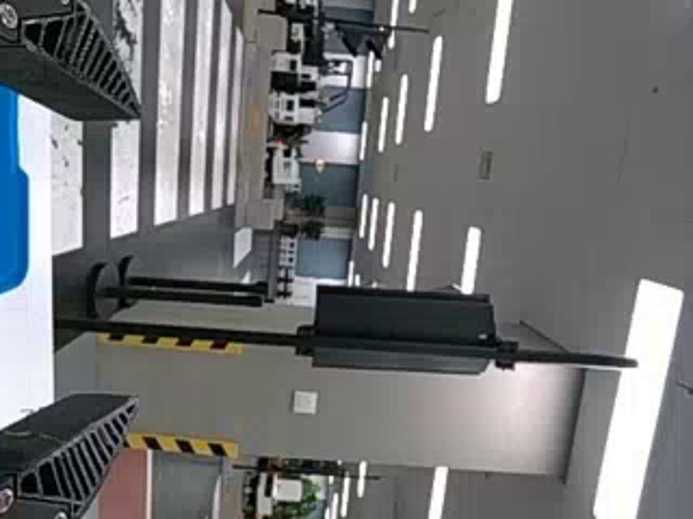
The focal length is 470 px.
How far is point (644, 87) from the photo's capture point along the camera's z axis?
7.799ft

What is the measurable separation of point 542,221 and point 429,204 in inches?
118.25

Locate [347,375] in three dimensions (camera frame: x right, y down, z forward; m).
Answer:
(0.001, 0.638, 2.588)

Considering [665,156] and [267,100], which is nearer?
[665,156]

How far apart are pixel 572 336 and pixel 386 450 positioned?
1.272 m

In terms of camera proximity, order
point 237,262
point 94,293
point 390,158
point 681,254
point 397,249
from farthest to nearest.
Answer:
point 390,158 → point 397,249 → point 237,262 → point 94,293 → point 681,254

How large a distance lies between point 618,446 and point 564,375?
451 millimetres

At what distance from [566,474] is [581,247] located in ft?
4.296

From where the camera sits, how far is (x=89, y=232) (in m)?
2.274

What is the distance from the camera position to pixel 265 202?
7.148 m

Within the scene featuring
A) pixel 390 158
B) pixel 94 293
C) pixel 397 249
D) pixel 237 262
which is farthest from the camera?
pixel 390 158

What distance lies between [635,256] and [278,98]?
7780 mm

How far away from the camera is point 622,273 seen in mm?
2429

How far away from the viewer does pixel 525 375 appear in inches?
105.31

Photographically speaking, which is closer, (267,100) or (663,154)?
(663,154)

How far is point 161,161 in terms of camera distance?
128.92 inches

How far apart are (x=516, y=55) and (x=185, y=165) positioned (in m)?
2.911

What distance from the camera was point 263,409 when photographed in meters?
2.563

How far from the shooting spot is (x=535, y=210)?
3.419 metres

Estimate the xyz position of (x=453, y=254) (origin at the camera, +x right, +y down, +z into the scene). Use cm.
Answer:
(114.3, -6.0, 515.4)

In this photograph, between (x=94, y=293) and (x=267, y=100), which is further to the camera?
(x=267, y=100)

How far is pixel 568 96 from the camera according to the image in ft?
10.128

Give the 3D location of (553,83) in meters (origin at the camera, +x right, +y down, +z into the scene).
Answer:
(1.418, -1.221, 3.318)
